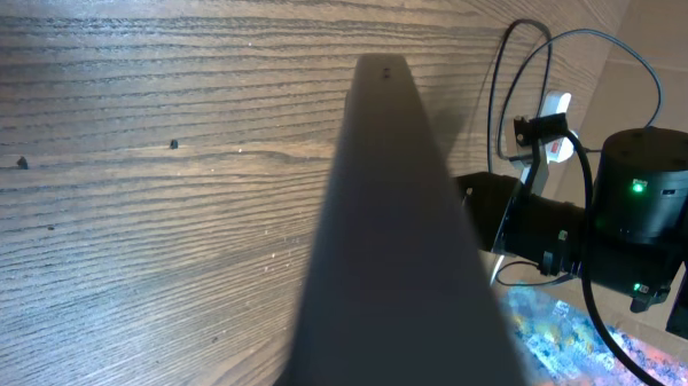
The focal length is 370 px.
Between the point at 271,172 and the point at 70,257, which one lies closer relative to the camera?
the point at 70,257

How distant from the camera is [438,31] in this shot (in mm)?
316

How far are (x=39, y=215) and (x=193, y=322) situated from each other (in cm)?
11.4

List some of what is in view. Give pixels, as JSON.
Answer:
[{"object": "phone", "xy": [383, 238]}]

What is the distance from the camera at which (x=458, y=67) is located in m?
0.36

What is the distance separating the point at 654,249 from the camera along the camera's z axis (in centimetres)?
25.1

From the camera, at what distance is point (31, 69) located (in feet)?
0.45

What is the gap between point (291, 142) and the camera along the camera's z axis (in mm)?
243

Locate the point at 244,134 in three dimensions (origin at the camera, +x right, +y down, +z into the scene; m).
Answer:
(-0.057, -0.034, 0.215)

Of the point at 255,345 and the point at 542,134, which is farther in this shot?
the point at 542,134

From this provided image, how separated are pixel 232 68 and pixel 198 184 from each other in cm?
6.5

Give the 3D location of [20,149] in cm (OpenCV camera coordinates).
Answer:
(-12.5, -1.7, 14.4)

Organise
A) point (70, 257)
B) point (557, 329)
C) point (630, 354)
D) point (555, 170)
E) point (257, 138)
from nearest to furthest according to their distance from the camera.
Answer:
point (70, 257) < point (257, 138) < point (555, 170) < point (630, 354) < point (557, 329)

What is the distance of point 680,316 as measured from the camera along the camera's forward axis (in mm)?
240

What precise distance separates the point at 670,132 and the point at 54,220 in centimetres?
36.2

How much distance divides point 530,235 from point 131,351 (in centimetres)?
29.7

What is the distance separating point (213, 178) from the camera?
0.693 feet

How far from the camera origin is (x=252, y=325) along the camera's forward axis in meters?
0.28
